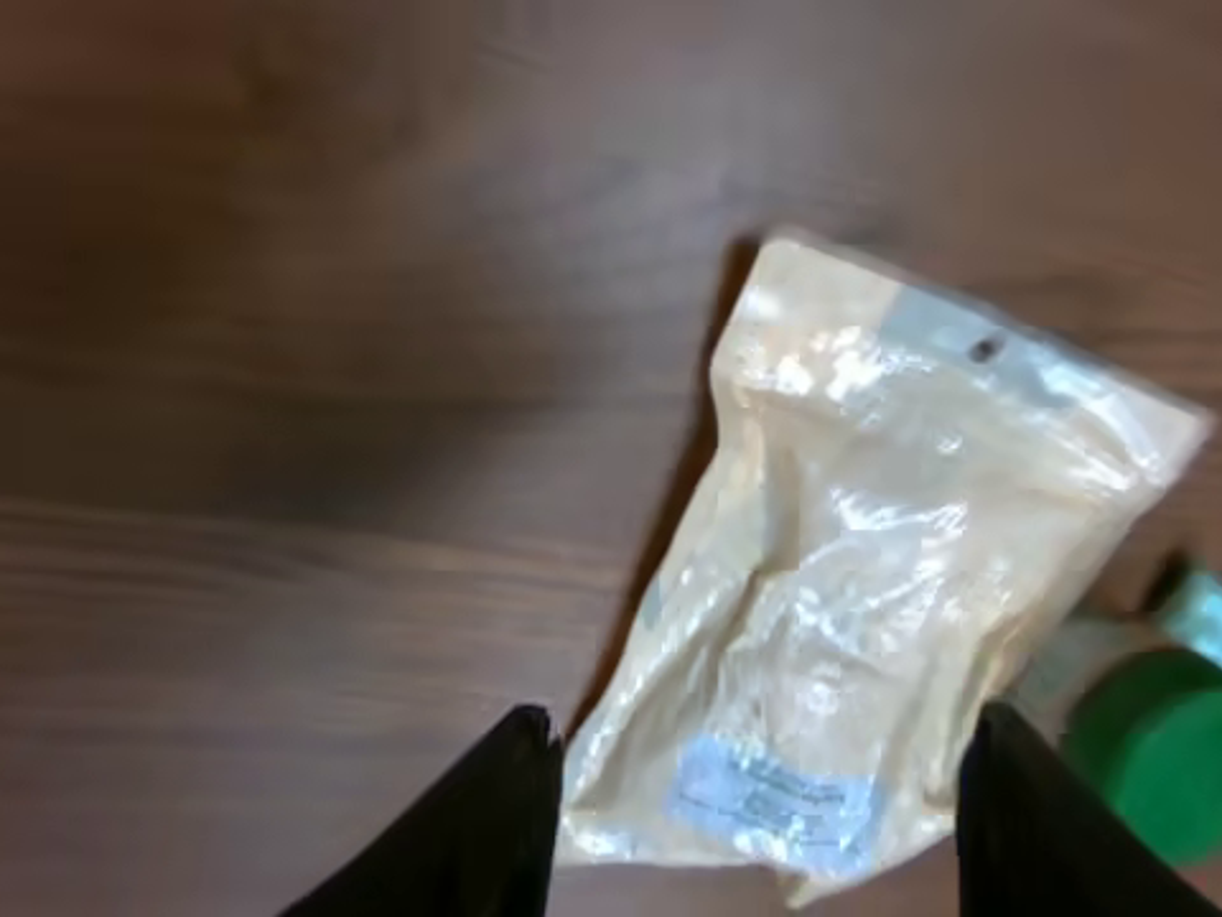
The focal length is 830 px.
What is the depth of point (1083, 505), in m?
0.284
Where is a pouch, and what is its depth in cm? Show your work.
Location: (887, 574)
Opposite edges: (748, 862), (995, 317)
Size in the image = sqrt((995 - 748)**2 + (862 - 317)**2) = 598 px
Physical size ~ 20.6 cm
Distance from the camera = focal length * physical size / size in the image = 830 * 20.6 / 598 = 28.6 cm
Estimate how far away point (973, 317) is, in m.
0.257
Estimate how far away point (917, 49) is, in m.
0.250
